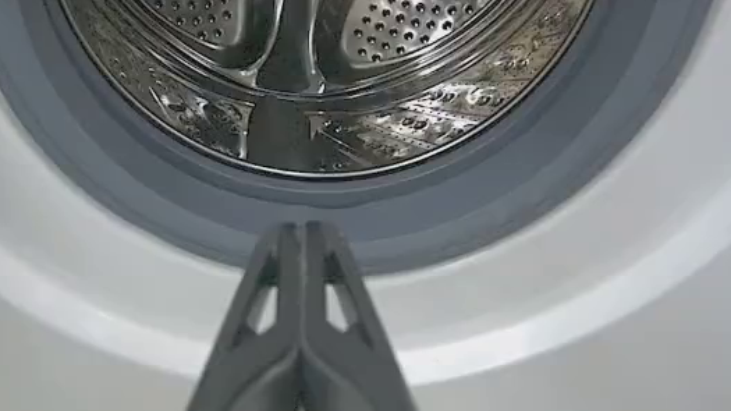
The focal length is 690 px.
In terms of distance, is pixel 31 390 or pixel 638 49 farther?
pixel 31 390

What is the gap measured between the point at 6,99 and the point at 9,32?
1.44 inches

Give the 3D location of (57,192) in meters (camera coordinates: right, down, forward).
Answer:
(-0.169, -0.007, 0.363)

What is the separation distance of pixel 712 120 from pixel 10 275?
15.45 inches

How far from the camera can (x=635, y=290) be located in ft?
1.35

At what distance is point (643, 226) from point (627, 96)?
9.0cm

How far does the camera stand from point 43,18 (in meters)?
0.33

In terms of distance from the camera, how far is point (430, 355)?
17.57 inches

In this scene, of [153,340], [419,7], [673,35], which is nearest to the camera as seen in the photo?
[673,35]

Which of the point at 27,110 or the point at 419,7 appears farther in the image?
the point at 419,7

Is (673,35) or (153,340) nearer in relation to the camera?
(673,35)

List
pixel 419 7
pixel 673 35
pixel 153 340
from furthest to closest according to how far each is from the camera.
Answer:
pixel 419 7
pixel 153 340
pixel 673 35

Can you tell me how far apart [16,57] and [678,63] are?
0.32m

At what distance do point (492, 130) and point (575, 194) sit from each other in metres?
0.07

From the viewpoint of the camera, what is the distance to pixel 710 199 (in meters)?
0.39

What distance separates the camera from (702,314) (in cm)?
41.8

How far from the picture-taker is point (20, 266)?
0.39 metres

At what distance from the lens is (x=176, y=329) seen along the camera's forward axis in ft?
1.41

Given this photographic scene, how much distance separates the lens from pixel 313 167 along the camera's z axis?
0.47 meters

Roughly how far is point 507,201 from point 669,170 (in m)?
0.09

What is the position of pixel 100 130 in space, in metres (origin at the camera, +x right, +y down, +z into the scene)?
(-0.146, -0.041, 0.366)

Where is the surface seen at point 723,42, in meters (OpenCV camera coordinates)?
(0.169, -0.078, 0.336)

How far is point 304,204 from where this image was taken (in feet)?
1.47
